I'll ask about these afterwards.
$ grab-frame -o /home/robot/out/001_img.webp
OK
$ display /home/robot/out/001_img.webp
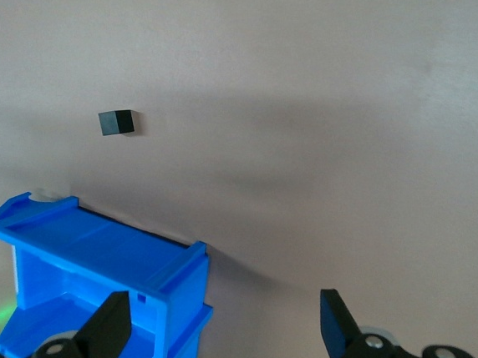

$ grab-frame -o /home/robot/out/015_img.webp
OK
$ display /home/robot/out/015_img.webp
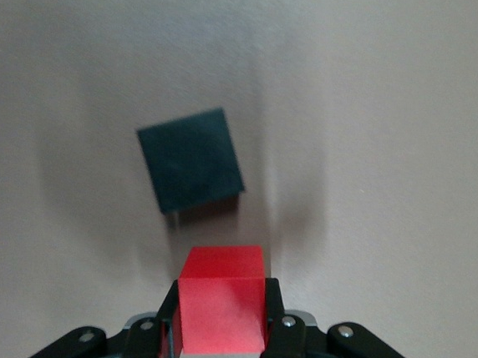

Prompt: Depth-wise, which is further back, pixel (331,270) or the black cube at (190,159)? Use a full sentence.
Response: Of pixel (331,270) and the black cube at (190,159), the camera is farther from pixel (331,270).

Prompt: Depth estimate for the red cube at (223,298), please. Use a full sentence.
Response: Seen from the camera, the red cube at (223,298) lies at a depth of 130 mm.

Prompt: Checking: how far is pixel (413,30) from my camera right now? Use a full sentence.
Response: The scene depth at pixel (413,30) is 158 mm.

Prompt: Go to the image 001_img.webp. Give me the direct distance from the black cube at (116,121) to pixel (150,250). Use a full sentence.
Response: The black cube at (116,121) and pixel (150,250) are 201 mm apart.

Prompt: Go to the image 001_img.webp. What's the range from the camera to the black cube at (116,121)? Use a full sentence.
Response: The scene depth at the black cube at (116,121) is 481 mm.

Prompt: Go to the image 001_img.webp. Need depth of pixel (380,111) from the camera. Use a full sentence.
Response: Pixel (380,111) lies at roughly 375 mm from the camera.

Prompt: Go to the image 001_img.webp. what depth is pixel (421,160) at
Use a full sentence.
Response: Seen from the camera, pixel (421,160) lies at a depth of 369 mm.

